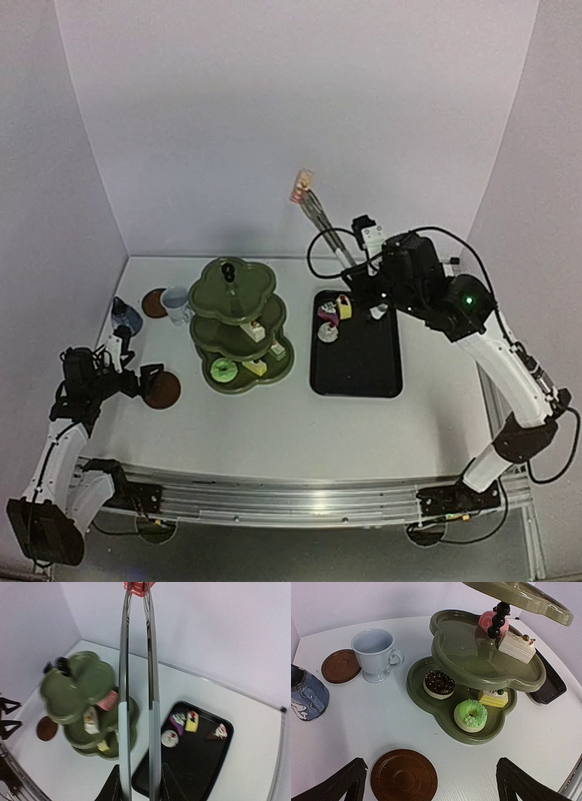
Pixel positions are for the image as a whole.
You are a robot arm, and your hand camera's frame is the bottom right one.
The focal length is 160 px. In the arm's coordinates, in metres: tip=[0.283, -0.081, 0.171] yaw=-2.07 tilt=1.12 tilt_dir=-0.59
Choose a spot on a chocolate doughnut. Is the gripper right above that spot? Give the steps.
Chocolate doughnut: at (438, 683)
Going straight down, the gripper lands at: (413, 783)
Error right in the picture ≈ 0.040 m
Error up in the picture ≈ 0.196 m
Picture right, in the arm's axes = (cos(yaw), sin(yaw)) = (cos(-2.07), sin(-2.07)) = (-0.479, -0.878)
Picture up, in the arm's axes = (-sin(yaw), cos(yaw)) = (0.878, -0.479)
Move = error right × picture right + error up × picture up = 0.040 × (-0.479, -0.878) + 0.196 × (0.878, -0.479) = (0.153, -0.129) m
New position = tip + move = (0.283, -0.081) + (0.153, -0.129) = (0.436, -0.210) m
Length of the move = √(0.153² + (-0.129)²) = 0.200 m
Lined up (within 0.02 m)? 0.200 ≥ 0.02, so no
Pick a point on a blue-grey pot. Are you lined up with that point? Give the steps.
Blue-grey pot: at (307, 694)
Going straight down, the gripper lands at: (413, 783)
Error right in the picture ≈ -0.191 m
Error up in the picture ≈ 0.100 m
Picture right, in the arm's axes = (cos(yaw), sin(yaw)) = (cos(-2.07), sin(-2.07)) = (-0.479, -0.878)
Picture up, in the arm's axes = (-sin(yaw), cos(yaw)) = (0.878, -0.479)
Move = error right × picture right + error up × picture up = -0.191 × (-0.479, -0.878) + 0.100 × (0.878, -0.479) = (0.179, 0.120) m
New position = tip + move = (0.283, -0.081) + (0.179, 0.120) = (0.462, 0.039) m
Length of the move = √(0.179² + 0.120²) = 0.216 m
Lined up (within 0.02 m)? 0.216 ≥ 0.02, so no
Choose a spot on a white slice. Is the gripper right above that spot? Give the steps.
White slice: at (517, 647)
Going straight down, the gripper lands at: (413, 783)
Error right in the picture ≈ 0.154 m
Error up in the picture ≈ 0.190 m
Picture right, in the arm's axes = (cos(yaw), sin(yaw)) = (cos(-2.07), sin(-2.07)) = (-0.479, -0.878)
Picture up, in the arm's axes = (-sin(yaw), cos(yaw)) = (0.878, -0.479)
Move = error right × picture right + error up × picture up = 0.154 × (-0.479, -0.878) + 0.190 × (0.878, -0.479) = (0.093, -0.226) m
New position = tip + move = (0.283, -0.081) + (0.093, -0.226) = (0.376, -0.307) m
Length of the move = √(0.093² + (-0.226)²) = 0.244 m
Lined up (within 0.02 m)? 0.244 ≥ 0.02, so no
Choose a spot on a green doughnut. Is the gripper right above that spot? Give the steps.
Green doughnut: at (470, 715)
Going straight down, the gripper lands at: (413, 783)
Error right in the picture ≈ 0.107 m
Error up in the picture ≈ 0.131 m
Picture right, in the arm's axes = (cos(yaw), sin(yaw)) = (cos(-2.07), sin(-2.07)) = (-0.479, -0.878)
Picture up, in the arm's axes = (-sin(yaw), cos(yaw)) = (0.878, -0.479)
Move = error right × picture right + error up × picture up = 0.107 × (-0.479, -0.878) + 0.131 × (0.878, -0.479) = (0.064, -0.157) m
New position = tip + move = (0.283, -0.081) + (0.064, -0.157) = (0.347, -0.238) m
Length of the move = √(0.064² + (-0.157)²) = 0.170 m
Lined up (within 0.02 m)? 0.170 ≥ 0.02, so no
